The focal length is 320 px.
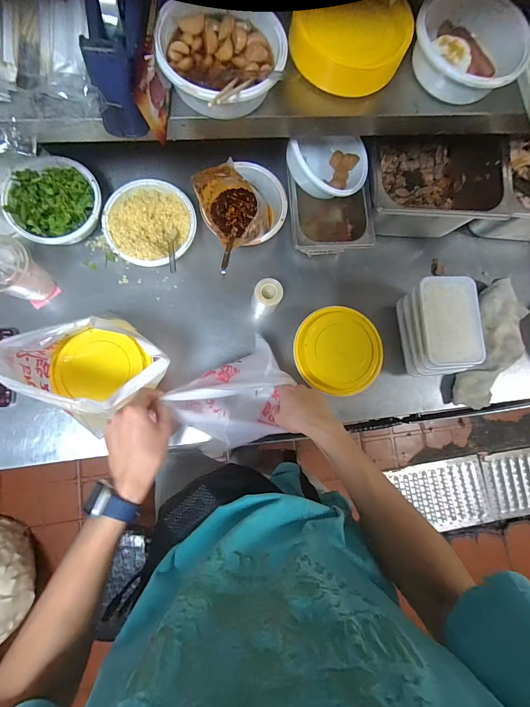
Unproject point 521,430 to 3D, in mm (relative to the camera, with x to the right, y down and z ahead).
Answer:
(1258, 375, 1619)

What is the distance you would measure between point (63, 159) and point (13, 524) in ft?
4.243

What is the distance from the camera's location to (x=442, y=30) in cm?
50.4

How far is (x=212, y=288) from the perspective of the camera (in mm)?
666

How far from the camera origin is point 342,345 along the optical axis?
613 mm

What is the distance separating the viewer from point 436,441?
5.063ft

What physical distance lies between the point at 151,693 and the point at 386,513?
308mm

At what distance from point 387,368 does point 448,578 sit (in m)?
0.410

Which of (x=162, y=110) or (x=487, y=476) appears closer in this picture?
(x=162, y=110)

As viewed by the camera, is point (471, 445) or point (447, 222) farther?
point (471, 445)

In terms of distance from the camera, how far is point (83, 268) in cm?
64.4

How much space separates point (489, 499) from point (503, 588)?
1628mm

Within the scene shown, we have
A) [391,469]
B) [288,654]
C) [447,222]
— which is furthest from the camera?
[391,469]

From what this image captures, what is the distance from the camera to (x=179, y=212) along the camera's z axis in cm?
65.5

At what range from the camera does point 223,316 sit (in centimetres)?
66.4

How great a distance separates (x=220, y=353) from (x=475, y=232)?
0.637 metres

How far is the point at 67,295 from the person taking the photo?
64.4 centimetres

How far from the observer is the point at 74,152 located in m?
0.656

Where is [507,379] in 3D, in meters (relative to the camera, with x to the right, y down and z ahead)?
(0.523, 0.055, 0.711)

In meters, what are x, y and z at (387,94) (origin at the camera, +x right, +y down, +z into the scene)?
(0.197, -0.418, 0.518)

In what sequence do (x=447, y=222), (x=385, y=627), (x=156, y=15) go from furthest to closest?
(x=447, y=222)
(x=156, y=15)
(x=385, y=627)

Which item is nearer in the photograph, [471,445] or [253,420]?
[253,420]

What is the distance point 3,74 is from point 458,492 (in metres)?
1.981
